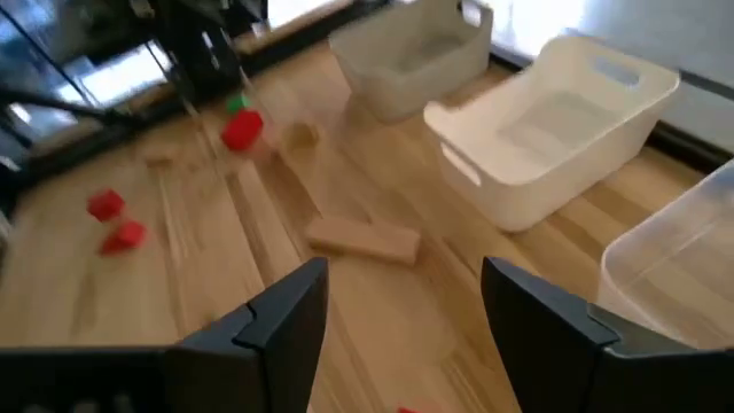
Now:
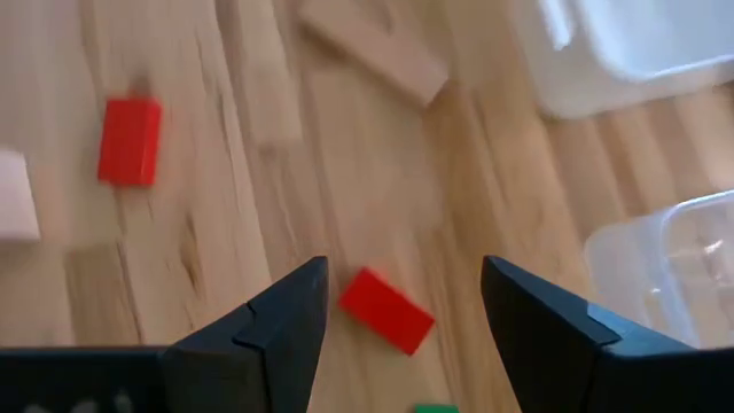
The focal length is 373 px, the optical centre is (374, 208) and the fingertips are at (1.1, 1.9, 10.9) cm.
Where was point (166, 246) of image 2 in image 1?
out of view
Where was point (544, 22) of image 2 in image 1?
[464, 176]
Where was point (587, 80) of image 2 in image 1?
[507, 196]
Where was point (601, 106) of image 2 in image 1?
[547, 209]
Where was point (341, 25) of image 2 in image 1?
[336, 233]
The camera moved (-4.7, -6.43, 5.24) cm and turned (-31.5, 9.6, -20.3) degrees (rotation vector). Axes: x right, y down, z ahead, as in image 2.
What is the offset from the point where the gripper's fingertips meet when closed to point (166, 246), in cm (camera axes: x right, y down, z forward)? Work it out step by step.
Same point in image 1: out of view, so can't triangulate
Estimated depth: about 25.4 cm
Right of the camera = (x - centre x) * depth / focal length = (166 - 374) * 25.4 / 373 = -14.2 cm
Down from the camera = (y - centre y) * depth / focal length = (246 - 208) * 25.4 / 373 = 2.6 cm
Offset = (right, down, depth) - fingertips = (-14.2, 2.6, 25.4) - (1.1, 1.9, 10.9) = (-15.3, 0.7, 14.5) cm
Between the fingers? no
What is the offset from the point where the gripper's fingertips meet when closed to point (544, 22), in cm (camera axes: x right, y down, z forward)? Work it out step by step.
Same point in image 1: (464, 176)
Lens distortion: small
Without the rotation = (464, 176) rotated by (31.5, -9.6, 20.3) degrees = (458, -25)
Disparity in x = 458 - 544 = -86 px
Pixels from centre = 458 - 374 = 84 px
Depth = (focal length * move right - pixels from centre * move ahead) / disparity = (373 * (-4.7) - 84 * 5.24) / (-86) = (-1753.1 - 440.16) / (-86) = -2193.26 / (-86) = 25.5 cm
Right of the camera = (x - centre x) * depth / focal length = (544 - 374) * 25.5 / 373 = 11.6 cm
Down from the camera = (y - centre y) * depth / focal length = (22 - 208) * 25.5 / 373 = -12.7 cm
Offset = (right, down, depth) - fingertips = (11.6, -12.7, 25.5) - (1.1, 1.9, 10.9) = (10.5, -14.6, 14.6) cm
Between the fingers? no
